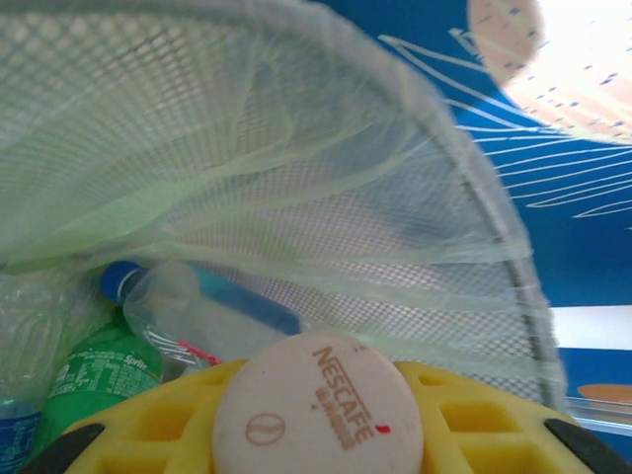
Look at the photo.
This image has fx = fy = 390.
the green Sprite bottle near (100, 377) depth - 23.0 cm
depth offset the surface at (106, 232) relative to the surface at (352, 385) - 15.6 cm
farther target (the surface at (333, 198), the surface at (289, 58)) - the surface at (333, 198)
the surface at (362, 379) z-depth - 6.4 cm
